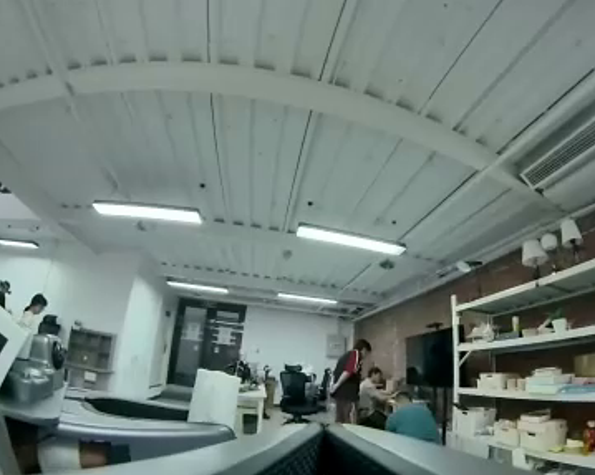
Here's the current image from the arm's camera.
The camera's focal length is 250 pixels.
Tell me the depth offset from the surface at (512,124) to the surface at (201,148). No need to be exact. Spell it out.
Answer: Seventy-seven centimetres
Compute the norm of the vector from the surface at (464,316) to the surface at (512,124). No need to be exact. Spell it out.
Answer: Two hundred centimetres
What's the distance to the surface at (464,316) from the camera position? No need to be exact. Spell it out.
Answer: Two hundred thirty-six centimetres
If I'm looking through this camera, how far away is the surface at (370,230)? No need to be exact. Spell it out.
Answer: Three hundred ten centimetres
From where the camera sits, does the surface at (279,196) lie nearer than the surface at (267,406)? (Y/N)
Answer: Y
